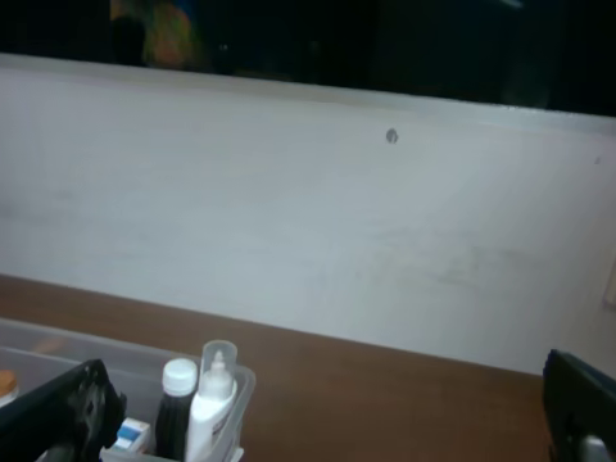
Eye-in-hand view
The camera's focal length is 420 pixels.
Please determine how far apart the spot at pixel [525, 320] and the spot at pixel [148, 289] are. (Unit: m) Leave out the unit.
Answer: 0.629
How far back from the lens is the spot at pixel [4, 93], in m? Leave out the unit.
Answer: 0.697
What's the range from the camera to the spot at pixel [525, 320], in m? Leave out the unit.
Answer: 0.632
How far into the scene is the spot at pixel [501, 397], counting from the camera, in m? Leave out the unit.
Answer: 0.586
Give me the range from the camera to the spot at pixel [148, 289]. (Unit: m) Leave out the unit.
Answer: 0.744
